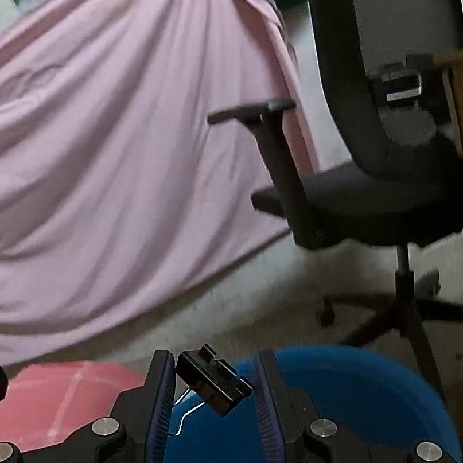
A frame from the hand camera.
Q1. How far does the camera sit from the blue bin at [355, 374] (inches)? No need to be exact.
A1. 11

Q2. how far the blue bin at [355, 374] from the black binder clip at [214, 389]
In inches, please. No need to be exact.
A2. 8

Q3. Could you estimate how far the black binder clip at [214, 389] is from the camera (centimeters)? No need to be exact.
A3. 10

